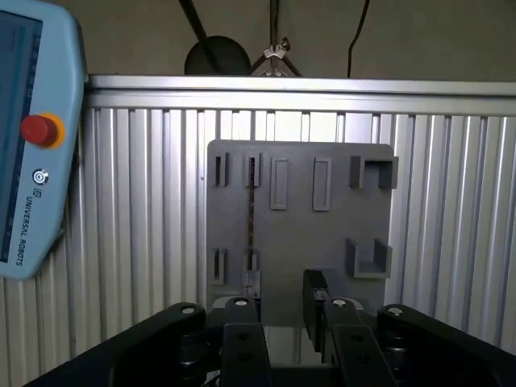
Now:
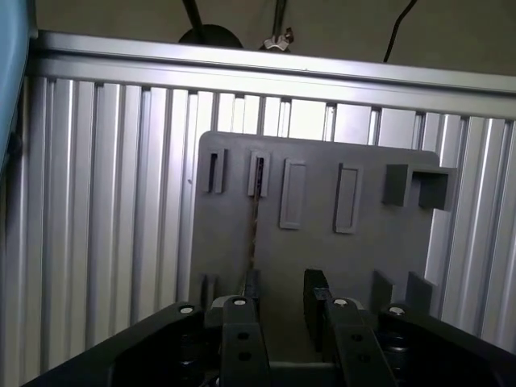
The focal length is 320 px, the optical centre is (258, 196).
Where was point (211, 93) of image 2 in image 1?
[214, 111]
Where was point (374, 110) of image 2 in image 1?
[340, 114]
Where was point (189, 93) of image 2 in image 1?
[198, 112]
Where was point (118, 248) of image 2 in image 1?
[152, 232]
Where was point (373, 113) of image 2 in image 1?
[339, 117]
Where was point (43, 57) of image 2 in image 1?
[91, 93]
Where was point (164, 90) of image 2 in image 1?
[179, 111]
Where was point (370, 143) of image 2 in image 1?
[338, 140]
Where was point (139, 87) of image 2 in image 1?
[160, 110]
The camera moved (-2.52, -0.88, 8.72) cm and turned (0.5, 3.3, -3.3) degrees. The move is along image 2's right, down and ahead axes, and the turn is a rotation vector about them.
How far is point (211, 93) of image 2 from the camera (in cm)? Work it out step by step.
Same point in image 1: (214, 111)
Lens distortion: small
With the camera's turn undone = (214, 111) rotated by (-0.5, -3.3, 3.3) degrees = (200, 110)
Disparity in y = 110 - 93 = 17 px
Pixels from centre = 110 - 196 = -86 px
Depth = (focal length × move down - pixels from centre × move ahead) / disparity = (320 × (-0.88) - (-86) × 8.72) / 17 = (-281.6 - (-749.92)) / 17 = 468.32 / 17 = 27.5 cm
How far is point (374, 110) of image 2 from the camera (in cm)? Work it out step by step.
Same point in image 1: (340, 114)
Lens distortion: small
With the camera's turn undone = (340, 114) rotated by (-0.5, -3.3, 3.3) degrees = (325, 122)
Disparity in x = 325 - 374 = -49 px
Pixels from centre = 325 - 258 = 67 px
Depth = (focal length × move right - pixels from centre × move ahead) / disparity = (320 × (-2.52) - 67 × 8.72) / (-49) = (-806.4 - 584.24) / (-49) = -1390.64 / (-49) = 28.4 cm
